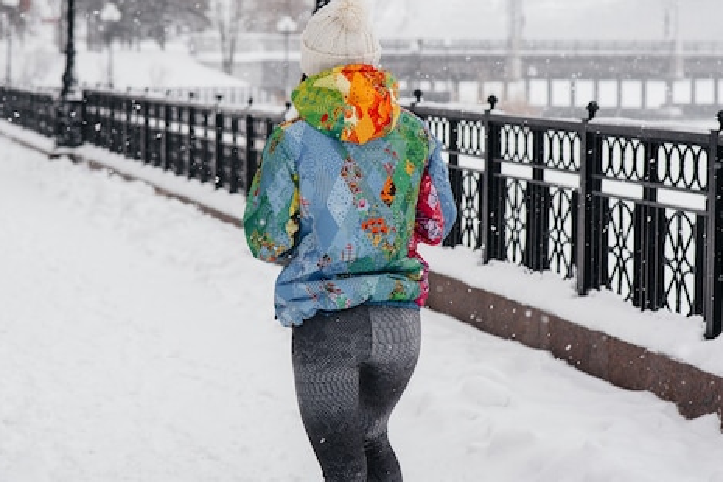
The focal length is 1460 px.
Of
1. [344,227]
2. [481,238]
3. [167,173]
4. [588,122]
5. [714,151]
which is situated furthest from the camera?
[167,173]

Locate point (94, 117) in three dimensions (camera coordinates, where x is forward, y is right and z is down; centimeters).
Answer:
(2392, -440, -203)

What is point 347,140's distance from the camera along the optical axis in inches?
158

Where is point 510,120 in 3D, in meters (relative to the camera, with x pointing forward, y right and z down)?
(8.99, 0.92, -0.74)

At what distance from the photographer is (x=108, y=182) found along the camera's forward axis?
19.1 metres

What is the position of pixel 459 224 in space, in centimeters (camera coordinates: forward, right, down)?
(1003, 67, -11)

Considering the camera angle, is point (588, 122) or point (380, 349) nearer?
point (380, 349)

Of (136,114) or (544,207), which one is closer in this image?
(544,207)

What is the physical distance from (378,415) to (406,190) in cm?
66

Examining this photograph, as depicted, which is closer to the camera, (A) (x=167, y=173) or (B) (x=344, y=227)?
(B) (x=344, y=227)

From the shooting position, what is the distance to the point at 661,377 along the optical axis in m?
7.07

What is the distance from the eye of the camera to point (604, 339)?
301 inches

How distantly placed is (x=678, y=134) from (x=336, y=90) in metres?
3.52

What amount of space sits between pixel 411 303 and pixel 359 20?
82cm

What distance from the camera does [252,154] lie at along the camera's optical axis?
15.1 metres

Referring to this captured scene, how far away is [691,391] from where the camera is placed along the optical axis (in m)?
6.78

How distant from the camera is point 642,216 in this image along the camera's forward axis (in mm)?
7558

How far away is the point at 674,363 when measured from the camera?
6932 millimetres

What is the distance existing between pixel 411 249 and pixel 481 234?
5.41 m

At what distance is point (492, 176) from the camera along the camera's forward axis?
9.35 metres

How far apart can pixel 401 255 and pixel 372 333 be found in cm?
24

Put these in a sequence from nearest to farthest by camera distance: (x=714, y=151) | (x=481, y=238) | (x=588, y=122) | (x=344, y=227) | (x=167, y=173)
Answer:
(x=344, y=227)
(x=714, y=151)
(x=588, y=122)
(x=481, y=238)
(x=167, y=173)

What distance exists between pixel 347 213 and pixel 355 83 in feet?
1.18
